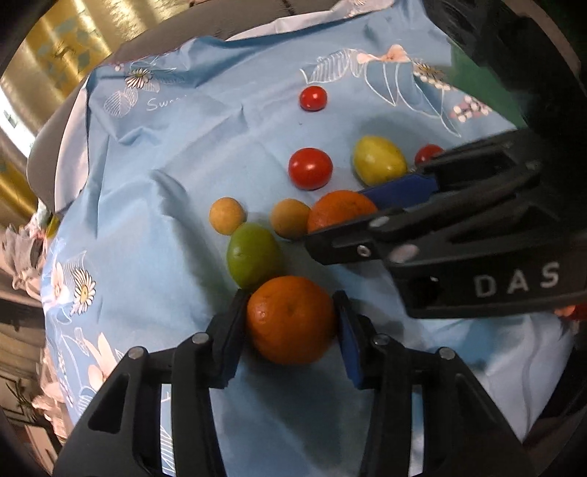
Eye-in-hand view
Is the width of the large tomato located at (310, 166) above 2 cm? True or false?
true

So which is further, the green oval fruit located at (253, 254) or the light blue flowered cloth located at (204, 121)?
the light blue flowered cloth

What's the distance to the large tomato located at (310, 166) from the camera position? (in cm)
approximately 14.7 cm

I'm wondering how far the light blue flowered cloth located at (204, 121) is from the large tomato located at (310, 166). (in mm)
approximately 129 mm

